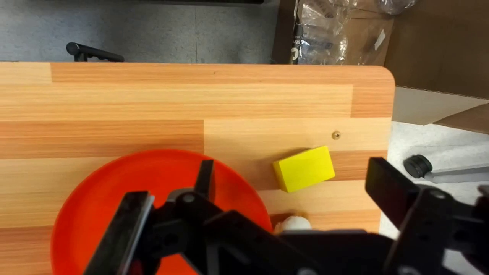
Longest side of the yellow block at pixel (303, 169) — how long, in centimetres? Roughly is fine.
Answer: About 5 centimetres.
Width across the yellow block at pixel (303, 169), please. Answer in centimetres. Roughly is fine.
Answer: About 3 centimetres.
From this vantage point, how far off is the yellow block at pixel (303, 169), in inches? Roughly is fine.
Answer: About 9 inches.
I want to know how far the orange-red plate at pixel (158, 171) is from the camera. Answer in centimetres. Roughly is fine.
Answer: About 24 centimetres.
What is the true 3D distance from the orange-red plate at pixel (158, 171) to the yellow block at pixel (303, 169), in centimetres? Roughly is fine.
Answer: About 12 centimetres.
